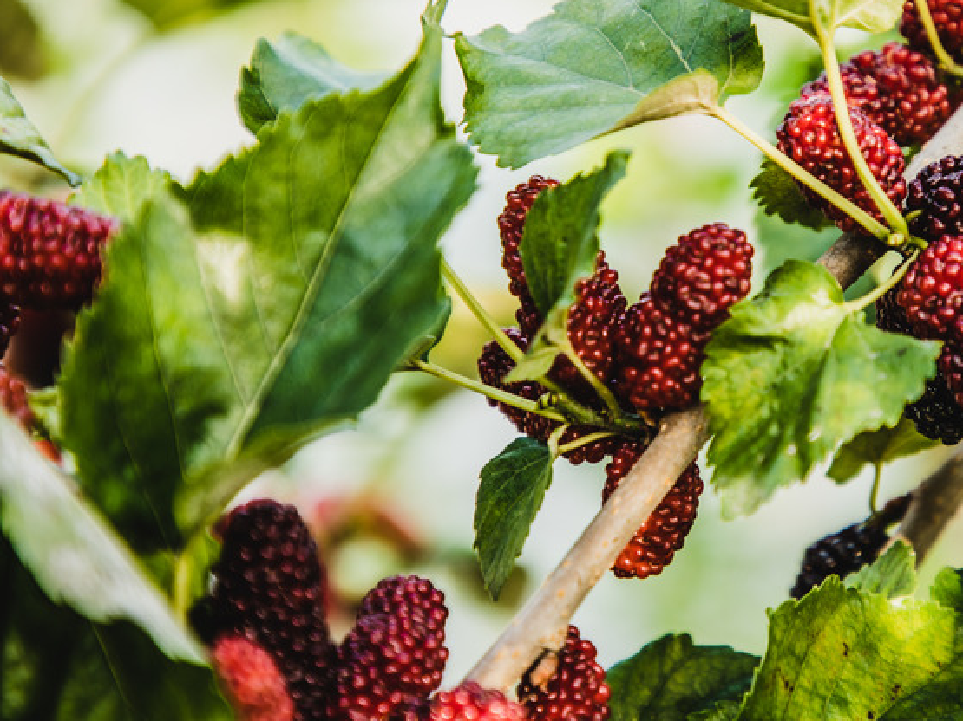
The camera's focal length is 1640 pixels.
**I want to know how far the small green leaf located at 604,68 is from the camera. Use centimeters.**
20.1 centimeters

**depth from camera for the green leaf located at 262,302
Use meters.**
0.159 meters

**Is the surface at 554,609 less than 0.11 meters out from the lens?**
nope

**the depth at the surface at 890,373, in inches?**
6.7 inches

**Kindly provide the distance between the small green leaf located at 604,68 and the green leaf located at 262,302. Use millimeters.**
61 millimeters

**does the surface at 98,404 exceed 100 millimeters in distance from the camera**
yep

